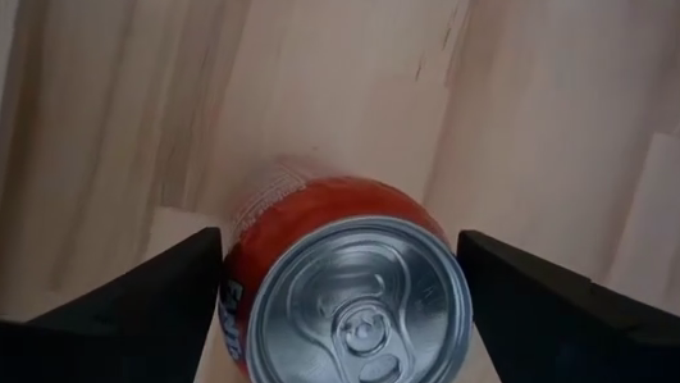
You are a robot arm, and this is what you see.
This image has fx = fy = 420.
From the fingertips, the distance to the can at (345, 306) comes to 0.019 metres.
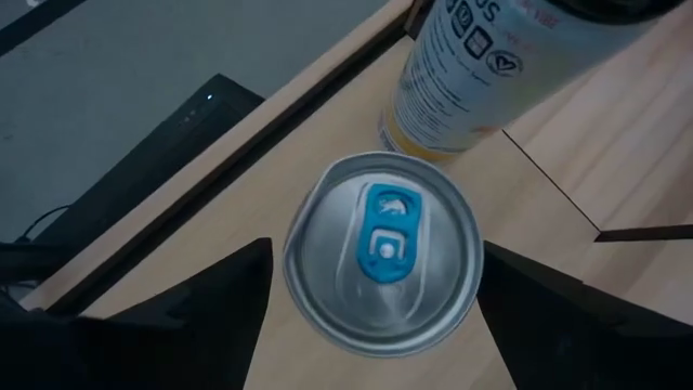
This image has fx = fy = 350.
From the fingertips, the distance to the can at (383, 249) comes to 0.026 metres.
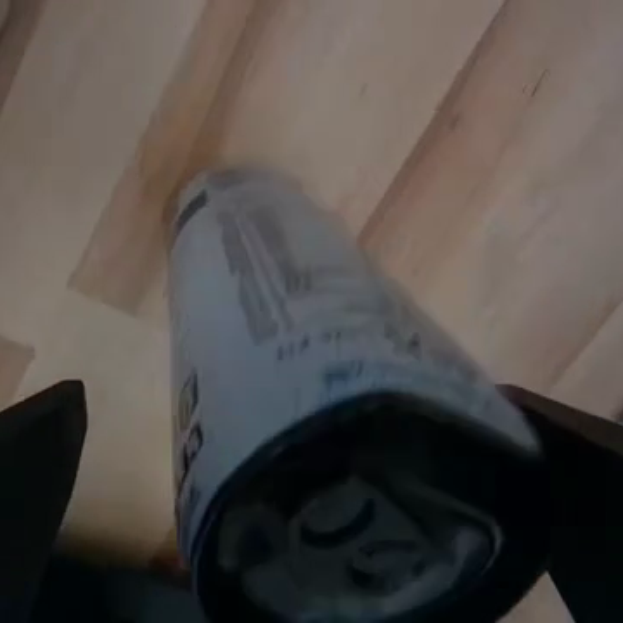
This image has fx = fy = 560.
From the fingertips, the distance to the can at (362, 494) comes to 0.032 metres.
